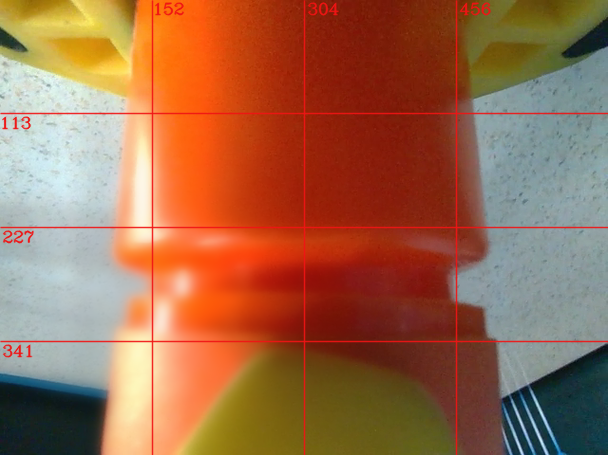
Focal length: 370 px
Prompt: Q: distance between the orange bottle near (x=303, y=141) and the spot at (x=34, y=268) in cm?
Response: They're about 39.1 cm apart.

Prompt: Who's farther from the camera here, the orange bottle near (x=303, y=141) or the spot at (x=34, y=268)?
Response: The spot at (x=34, y=268) is more distant.

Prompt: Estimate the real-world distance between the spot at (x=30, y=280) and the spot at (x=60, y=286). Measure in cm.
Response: Best guess: 2.6 cm.

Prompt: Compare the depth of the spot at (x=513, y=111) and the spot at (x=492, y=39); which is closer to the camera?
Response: The spot at (x=492, y=39) is nearer.

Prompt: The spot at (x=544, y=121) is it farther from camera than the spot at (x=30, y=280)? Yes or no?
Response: No.

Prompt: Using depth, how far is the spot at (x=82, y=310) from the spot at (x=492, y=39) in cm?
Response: Roughly 43.7 cm.

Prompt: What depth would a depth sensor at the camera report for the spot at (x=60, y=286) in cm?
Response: About 35.8 cm.

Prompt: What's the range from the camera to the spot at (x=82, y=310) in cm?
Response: Roughly 38.6 cm.

